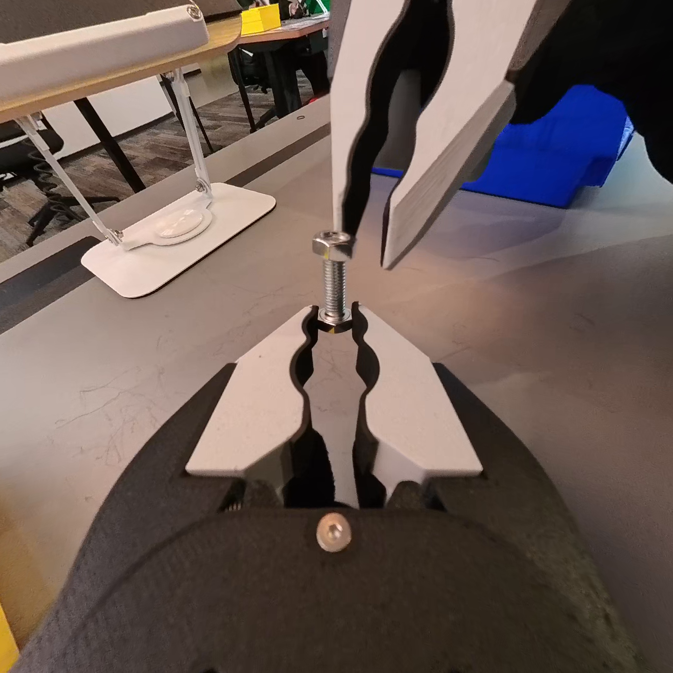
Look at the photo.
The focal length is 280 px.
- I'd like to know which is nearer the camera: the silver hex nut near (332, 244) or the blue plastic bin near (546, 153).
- The silver hex nut.
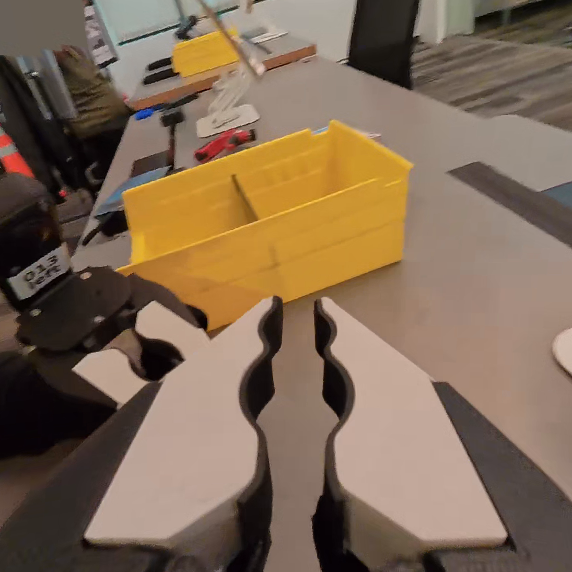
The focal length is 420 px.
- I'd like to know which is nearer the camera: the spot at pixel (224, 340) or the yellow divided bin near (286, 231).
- The spot at pixel (224, 340).
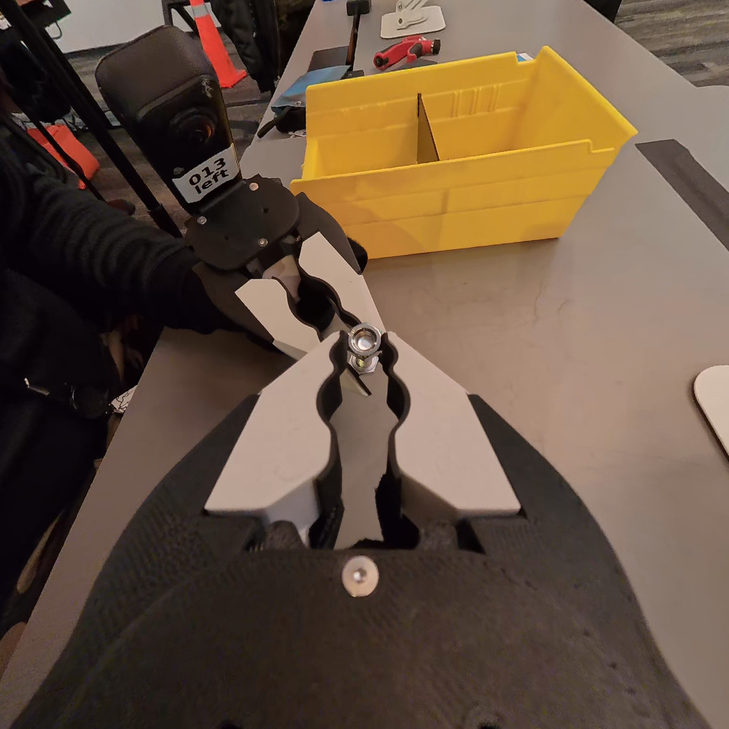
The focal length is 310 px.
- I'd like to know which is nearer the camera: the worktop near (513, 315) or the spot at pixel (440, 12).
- The worktop near (513, 315).
